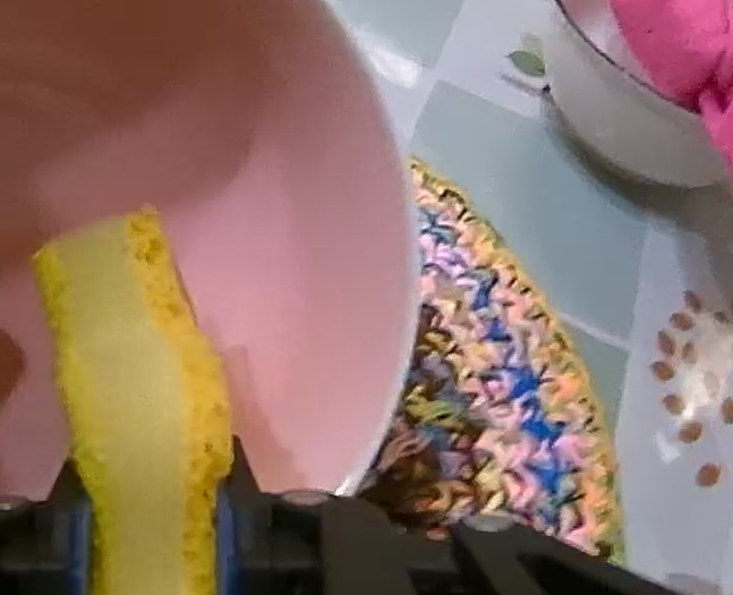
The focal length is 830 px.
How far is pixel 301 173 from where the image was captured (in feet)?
0.523

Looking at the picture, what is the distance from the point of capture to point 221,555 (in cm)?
10.5

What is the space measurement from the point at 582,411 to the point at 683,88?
0.115 m

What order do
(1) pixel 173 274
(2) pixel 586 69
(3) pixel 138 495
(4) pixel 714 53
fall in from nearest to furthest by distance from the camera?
(3) pixel 138 495
(1) pixel 173 274
(4) pixel 714 53
(2) pixel 586 69

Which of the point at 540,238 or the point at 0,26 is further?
the point at 540,238

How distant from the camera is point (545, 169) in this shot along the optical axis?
32.9 cm

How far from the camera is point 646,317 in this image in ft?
0.969

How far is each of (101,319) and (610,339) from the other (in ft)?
0.652

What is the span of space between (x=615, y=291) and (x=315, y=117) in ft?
0.587

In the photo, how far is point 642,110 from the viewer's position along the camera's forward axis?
0.286 m

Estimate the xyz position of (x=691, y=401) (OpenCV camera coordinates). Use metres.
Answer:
(0.114, 0.036, 0.277)

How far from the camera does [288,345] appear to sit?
0.532 feet

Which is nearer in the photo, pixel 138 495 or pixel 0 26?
pixel 138 495

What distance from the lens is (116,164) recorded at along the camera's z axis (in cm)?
18.0

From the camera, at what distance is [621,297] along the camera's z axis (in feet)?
0.976

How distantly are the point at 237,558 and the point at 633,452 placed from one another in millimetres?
191

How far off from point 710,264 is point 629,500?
4.60 inches

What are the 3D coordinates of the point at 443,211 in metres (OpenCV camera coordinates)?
(0.027, -0.030, 0.295)

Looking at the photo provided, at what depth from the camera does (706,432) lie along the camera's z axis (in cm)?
27.1

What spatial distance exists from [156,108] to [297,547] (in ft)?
0.323

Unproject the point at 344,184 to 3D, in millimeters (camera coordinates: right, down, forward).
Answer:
(-4, -21, 156)

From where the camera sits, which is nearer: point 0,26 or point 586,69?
point 0,26

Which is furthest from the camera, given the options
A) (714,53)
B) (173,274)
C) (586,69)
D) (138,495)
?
(586,69)
